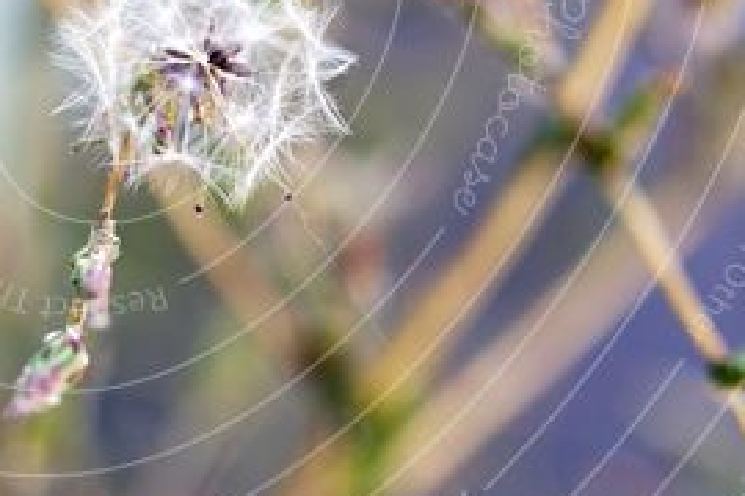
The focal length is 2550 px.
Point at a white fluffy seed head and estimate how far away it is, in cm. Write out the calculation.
Location: (202, 67)
Endpoints: (59, 56), (335, 78)
Apparent size = √((335 - 59)² + (78 - 56)²) = 277 px
True size ≈ 1.9 cm
Distance from the camera = focal length · true size / apparent size = 2550 · 1.9 / 277 = 17.5 cm
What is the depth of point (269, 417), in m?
0.23
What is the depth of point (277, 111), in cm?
17.3
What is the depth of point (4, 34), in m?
0.22
